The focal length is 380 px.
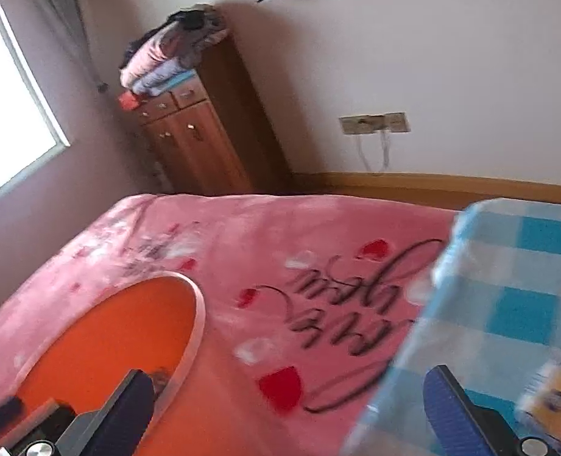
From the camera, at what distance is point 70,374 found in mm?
285

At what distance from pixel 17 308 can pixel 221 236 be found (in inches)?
39.41

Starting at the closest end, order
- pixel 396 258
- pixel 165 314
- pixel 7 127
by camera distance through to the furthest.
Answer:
pixel 165 314
pixel 396 258
pixel 7 127

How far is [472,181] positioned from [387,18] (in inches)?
29.74

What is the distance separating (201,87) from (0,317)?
140.6 centimetres

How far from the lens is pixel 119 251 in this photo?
1096mm

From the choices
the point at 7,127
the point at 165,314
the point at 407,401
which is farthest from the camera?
the point at 7,127

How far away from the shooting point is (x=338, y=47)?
1481mm

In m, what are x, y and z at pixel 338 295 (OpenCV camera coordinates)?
(0.085, 0.098, 0.536)

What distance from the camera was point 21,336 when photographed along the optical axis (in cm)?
93.4

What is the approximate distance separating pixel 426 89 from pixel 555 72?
1.743 ft

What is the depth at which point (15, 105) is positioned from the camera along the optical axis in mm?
2079

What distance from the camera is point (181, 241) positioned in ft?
2.985

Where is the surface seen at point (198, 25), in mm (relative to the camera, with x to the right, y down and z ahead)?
(-396, -991, 1604)

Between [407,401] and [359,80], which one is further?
[359,80]

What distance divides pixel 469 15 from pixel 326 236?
1016 mm

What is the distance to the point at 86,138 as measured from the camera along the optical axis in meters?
2.362

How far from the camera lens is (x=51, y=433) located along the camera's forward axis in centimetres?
13.2

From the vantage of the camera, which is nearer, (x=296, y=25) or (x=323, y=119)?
(x=296, y=25)

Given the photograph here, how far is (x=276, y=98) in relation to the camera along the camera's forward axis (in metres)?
1.912

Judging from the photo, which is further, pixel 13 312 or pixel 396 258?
pixel 13 312

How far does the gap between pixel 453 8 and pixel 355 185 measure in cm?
105.0

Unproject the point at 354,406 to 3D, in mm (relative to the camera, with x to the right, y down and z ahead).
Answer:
(81, 194, 372)
